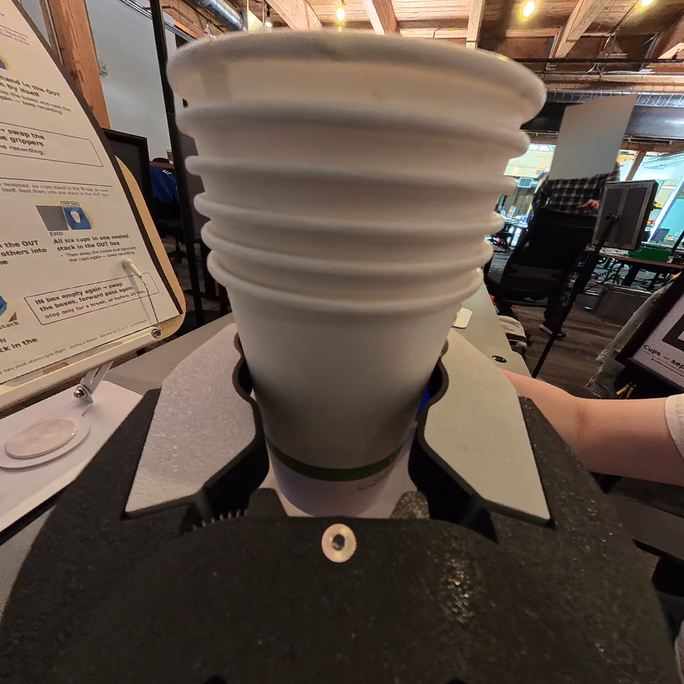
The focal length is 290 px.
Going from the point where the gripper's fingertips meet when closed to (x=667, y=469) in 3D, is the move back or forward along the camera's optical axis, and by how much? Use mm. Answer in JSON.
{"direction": "forward", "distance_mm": 183}

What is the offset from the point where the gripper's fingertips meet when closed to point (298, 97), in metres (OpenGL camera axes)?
(-0.006, 0.033, 0.096)

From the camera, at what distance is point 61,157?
29.5 cm

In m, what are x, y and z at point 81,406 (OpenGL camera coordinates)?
(-0.369, -0.092, -0.407)

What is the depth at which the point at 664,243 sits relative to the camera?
16.108 ft

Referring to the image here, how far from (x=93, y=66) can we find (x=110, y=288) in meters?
3.014

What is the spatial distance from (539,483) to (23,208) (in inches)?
16.65

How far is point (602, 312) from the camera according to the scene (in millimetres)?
3665

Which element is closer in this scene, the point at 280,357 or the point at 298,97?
the point at 298,97

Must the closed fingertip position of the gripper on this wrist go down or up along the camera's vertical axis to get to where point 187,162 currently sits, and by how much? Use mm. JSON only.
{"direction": "up", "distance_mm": 33}

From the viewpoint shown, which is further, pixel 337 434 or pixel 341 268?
pixel 337 434

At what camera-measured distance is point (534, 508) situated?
0.059m

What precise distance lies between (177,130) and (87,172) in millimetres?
570

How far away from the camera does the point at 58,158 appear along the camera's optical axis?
0.293 metres

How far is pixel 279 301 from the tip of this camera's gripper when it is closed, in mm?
80

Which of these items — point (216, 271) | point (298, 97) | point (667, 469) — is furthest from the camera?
point (667, 469)

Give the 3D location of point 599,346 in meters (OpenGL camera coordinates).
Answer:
(2.484, -0.040, -2.773)

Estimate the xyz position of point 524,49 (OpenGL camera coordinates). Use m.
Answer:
(2.897, 4.638, -4.554)

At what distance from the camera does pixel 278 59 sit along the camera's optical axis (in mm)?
46

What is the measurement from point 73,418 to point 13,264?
0.742 ft

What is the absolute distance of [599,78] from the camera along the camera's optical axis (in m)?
4.363

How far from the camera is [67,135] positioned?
0.993 feet

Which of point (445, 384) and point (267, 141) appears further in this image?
point (445, 384)

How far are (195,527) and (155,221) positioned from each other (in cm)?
382.7

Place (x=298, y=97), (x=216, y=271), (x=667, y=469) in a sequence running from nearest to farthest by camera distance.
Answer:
(x=298, y=97) → (x=216, y=271) → (x=667, y=469)

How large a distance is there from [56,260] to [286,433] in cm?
34.2

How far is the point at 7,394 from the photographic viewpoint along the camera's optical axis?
233 mm
